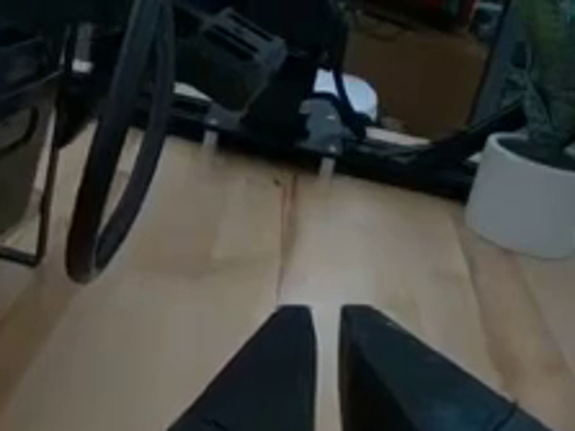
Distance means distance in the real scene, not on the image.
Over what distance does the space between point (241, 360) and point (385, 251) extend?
547 mm

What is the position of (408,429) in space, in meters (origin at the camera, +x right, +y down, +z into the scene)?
(0.011, 0.019, 0.076)

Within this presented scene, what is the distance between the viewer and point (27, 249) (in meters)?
0.498

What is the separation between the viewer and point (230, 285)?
20.64 inches

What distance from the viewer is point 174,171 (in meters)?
0.681

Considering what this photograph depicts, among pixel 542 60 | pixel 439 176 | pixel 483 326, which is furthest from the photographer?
pixel 439 176

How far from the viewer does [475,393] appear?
0.261 feet

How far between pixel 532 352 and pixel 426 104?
2105 millimetres

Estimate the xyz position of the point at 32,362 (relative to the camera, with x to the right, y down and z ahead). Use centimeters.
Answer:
(-12.5, 7.2, 40.3)

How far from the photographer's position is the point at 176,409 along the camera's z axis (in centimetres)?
39.3

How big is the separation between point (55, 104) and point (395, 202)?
36.6 cm

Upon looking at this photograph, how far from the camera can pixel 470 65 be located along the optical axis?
251.7 cm

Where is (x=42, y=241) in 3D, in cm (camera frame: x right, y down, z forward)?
(-14.9, 1.6, 50.3)

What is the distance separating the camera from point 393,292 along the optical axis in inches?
22.23

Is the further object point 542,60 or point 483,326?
point 542,60

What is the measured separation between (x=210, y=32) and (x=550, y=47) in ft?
1.293

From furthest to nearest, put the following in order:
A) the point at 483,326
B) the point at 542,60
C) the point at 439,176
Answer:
the point at 439,176, the point at 542,60, the point at 483,326

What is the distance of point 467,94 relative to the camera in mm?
2545

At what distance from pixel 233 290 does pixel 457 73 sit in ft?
7.015

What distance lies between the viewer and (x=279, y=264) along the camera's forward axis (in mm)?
563

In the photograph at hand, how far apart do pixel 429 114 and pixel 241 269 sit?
2.118 metres

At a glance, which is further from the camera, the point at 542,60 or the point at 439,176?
the point at 439,176
